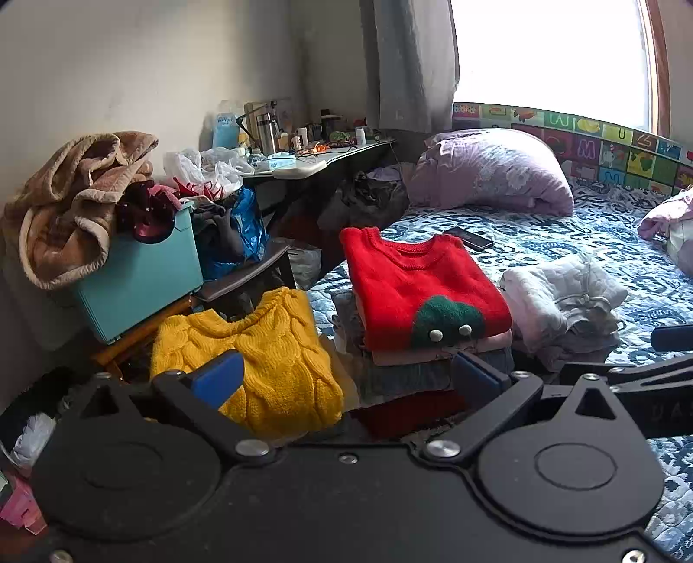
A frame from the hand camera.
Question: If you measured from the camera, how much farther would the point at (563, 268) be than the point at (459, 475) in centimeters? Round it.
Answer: 39 cm

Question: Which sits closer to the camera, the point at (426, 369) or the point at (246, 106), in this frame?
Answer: The point at (426, 369)

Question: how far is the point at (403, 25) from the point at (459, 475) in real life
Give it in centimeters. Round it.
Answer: 187 cm

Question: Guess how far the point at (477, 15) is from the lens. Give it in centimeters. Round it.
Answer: 116 cm

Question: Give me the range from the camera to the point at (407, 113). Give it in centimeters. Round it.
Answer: 156 cm

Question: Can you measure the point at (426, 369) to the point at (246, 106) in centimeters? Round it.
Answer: 164 cm

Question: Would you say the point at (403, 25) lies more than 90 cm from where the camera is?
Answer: Yes

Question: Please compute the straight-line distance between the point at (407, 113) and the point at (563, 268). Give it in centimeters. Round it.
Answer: 142 cm

